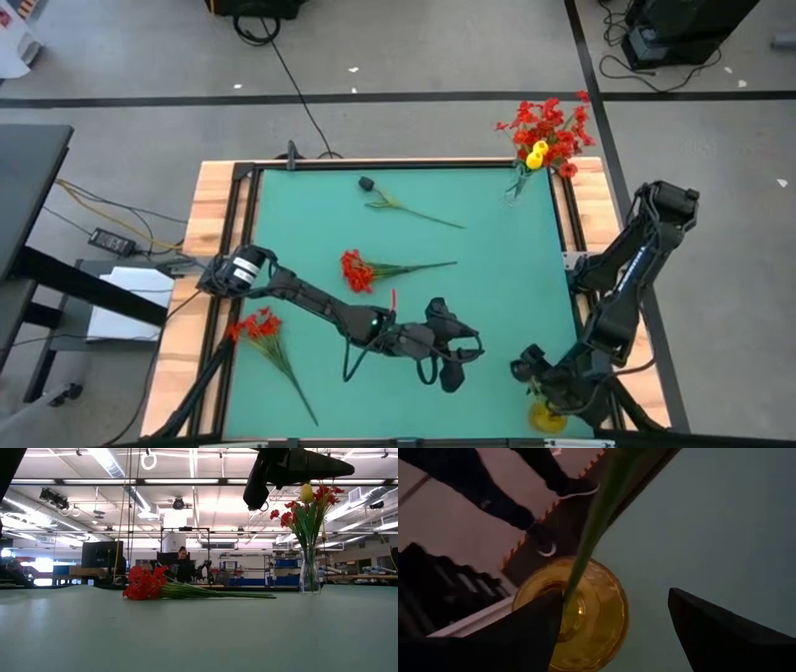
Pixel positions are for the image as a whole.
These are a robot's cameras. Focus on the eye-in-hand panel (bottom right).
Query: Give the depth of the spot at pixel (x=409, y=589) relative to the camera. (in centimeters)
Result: 21.9
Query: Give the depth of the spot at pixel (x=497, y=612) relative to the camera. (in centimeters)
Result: 17.4
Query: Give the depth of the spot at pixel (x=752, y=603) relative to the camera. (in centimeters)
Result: 16.4
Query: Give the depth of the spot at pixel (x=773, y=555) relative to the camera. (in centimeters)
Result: 17.2
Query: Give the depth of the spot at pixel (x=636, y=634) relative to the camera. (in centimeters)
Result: 17.2
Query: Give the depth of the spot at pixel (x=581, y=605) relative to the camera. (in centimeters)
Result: 10.6
